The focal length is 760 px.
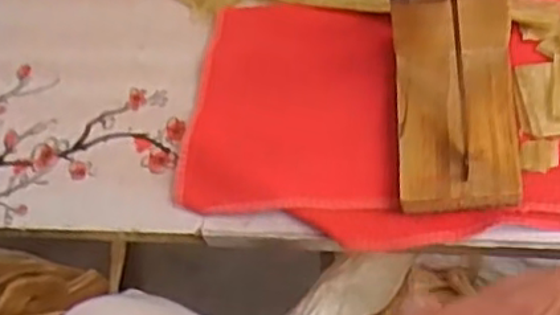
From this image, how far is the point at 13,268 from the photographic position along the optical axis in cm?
86.4

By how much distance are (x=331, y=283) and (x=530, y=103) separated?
0.151 meters

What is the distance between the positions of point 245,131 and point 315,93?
4.3 cm

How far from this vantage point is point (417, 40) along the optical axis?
391 millimetres

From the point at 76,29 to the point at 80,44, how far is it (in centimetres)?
1.3

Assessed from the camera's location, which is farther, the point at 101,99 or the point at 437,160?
the point at 101,99

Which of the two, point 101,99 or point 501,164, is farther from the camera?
point 101,99

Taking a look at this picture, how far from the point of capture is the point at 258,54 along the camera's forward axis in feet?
1.454

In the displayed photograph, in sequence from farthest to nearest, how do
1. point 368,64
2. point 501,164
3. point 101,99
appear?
point 101,99
point 368,64
point 501,164

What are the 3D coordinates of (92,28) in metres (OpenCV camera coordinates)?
(-0.110, -0.076, 0.505)

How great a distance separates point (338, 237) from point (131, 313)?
4.66 inches

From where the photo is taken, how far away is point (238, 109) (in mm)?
429

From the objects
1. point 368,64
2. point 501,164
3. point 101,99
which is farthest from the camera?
point 101,99

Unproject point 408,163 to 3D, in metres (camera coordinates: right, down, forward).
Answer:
(0.064, 0.003, 0.376)

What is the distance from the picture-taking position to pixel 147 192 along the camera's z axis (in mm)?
430

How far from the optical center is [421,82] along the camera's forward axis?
39.7cm

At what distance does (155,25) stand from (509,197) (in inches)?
9.72

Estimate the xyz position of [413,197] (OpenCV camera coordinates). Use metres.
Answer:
(0.065, 0.019, 0.366)

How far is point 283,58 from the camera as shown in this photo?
1.442 feet

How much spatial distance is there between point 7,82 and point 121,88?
0.071 meters

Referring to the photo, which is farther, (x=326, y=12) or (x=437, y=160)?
(x=326, y=12)

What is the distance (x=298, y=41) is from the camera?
443mm

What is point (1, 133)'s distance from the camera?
1.572 ft
